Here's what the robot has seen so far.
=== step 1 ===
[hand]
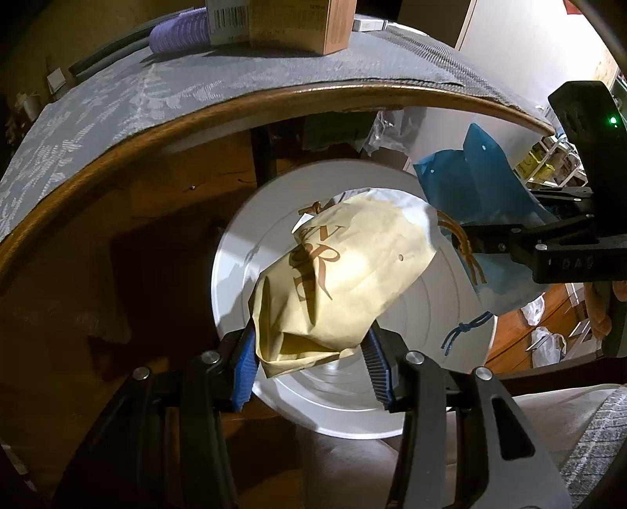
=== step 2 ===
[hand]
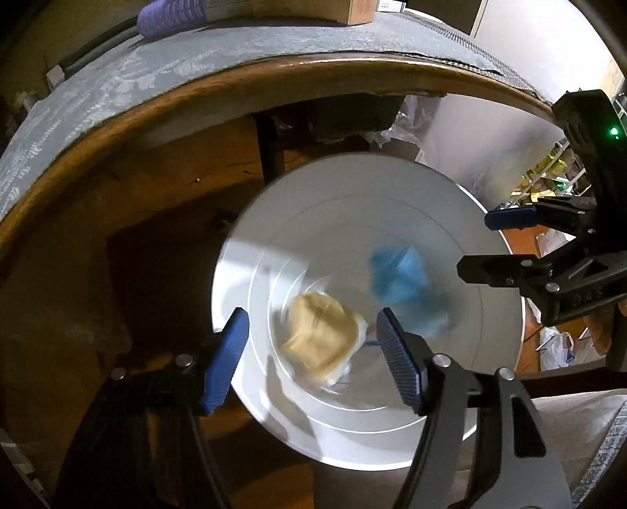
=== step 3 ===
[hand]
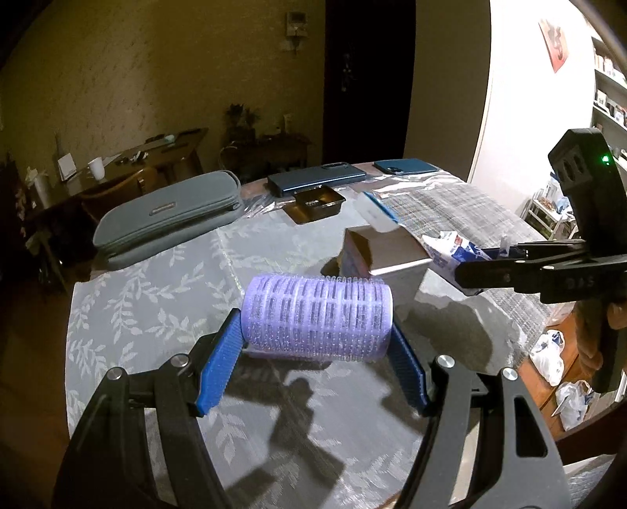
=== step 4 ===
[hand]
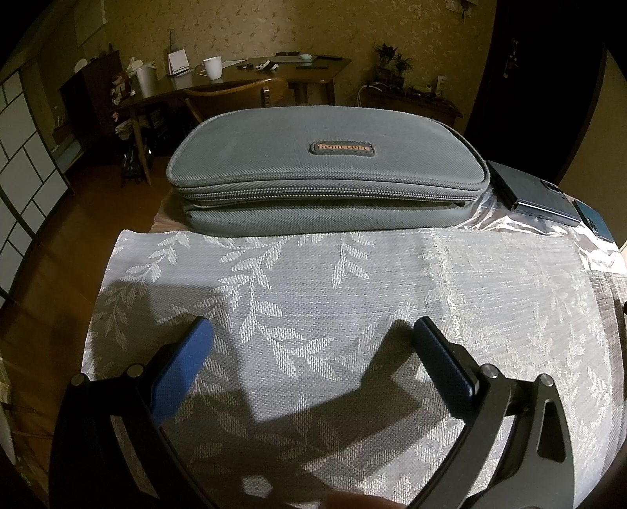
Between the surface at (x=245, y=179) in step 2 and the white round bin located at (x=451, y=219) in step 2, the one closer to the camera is the white round bin located at (x=451, y=219) in step 2.
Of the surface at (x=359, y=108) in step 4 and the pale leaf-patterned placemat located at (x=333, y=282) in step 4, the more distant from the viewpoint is the surface at (x=359, y=108) in step 4.
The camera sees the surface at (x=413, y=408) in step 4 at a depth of 8.8 cm.
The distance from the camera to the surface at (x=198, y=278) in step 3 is 22.5 cm.
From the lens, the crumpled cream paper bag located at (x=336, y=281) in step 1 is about 8.5 cm away.
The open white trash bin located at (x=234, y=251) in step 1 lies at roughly 20.8 cm from the camera.
